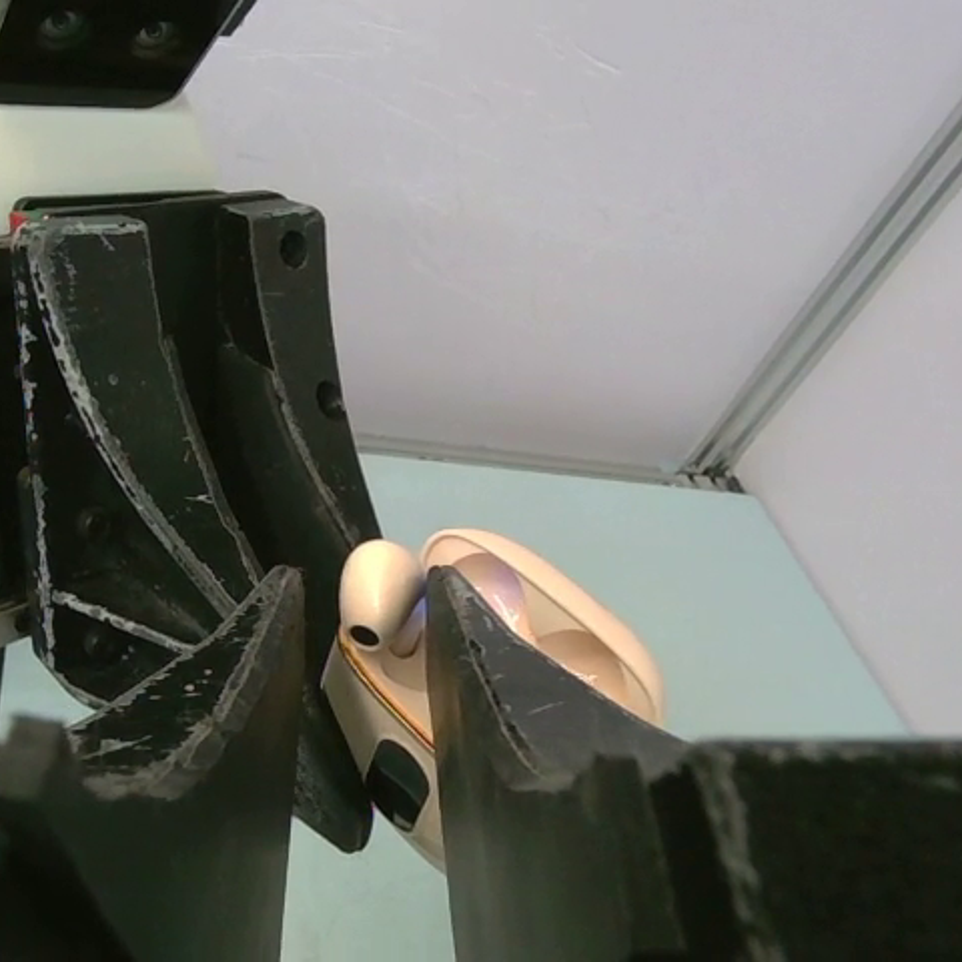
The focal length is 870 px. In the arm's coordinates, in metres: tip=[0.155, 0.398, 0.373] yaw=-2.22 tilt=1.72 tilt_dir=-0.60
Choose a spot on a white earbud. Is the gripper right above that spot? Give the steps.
White earbud: at (379, 576)
Going straight down, the gripper lands at: (361, 585)
Error right in the image ~ 0.001 m
Error up in the image ~ -0.004 m
Image right, in the arm's axes = (cos(yaw), sin(yaw)) = (cos(-2.22), sin(-2.22)) = (-0.605, -0.797)
Image up, in the arm's axes = (-sin(yaw), cos(yaw)) = (0.797, -0.605)
Move = error right * image right + error up * image up = 0.001 * (-0.605, -0.797) + (-0.004) * (0.797, -0.605) = (-0.004, 0.002) m
Target = tip + move = (0.155, 0.398) + (-0.004, 0.002) = (0.151, 0.400) m
Length of the move = sqrt((-0.004)**2 + 0.002**2) = 0.004 m
Lined up (within 0.02 m)? 0.004 < 0.02, so yes
